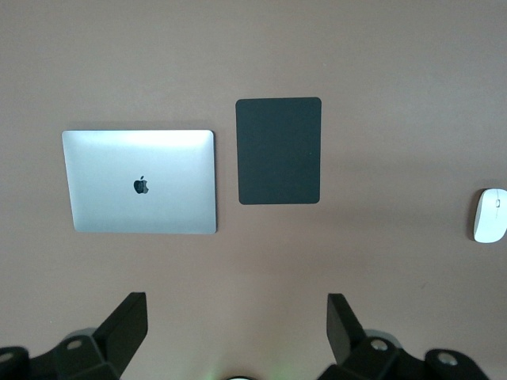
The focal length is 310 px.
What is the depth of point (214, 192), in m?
0.62
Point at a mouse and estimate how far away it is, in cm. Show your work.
Position in the image: (490, 214)
Endpoints: (489, 188), (489, 242)
Apparent size = 242 - 188 = 54 px
True size ≈ 11.2 cm
Distance = focal length * true size / apparent size = 310 * 11.2 / 54 = 64.3 cm
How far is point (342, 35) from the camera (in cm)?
55.9
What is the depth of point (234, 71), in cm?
57.7
